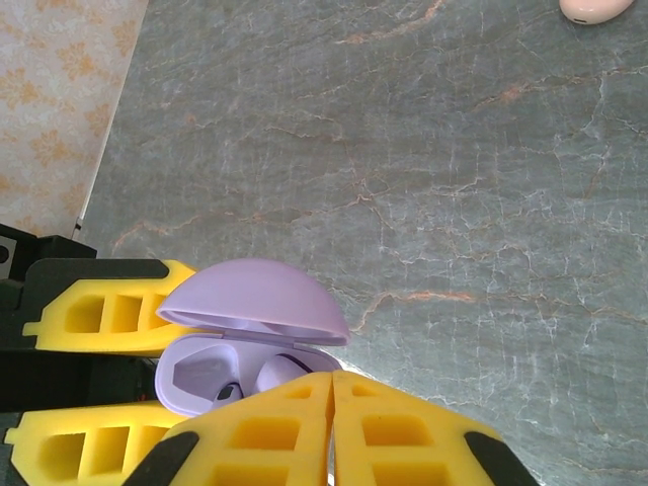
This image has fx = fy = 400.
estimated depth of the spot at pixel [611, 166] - 0.279 meters
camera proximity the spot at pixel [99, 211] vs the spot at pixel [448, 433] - the spot at pixel [448, 433]
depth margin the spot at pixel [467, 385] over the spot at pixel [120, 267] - 0.197 meters
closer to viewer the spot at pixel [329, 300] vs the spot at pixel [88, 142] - the spot at pixel [329, 300]
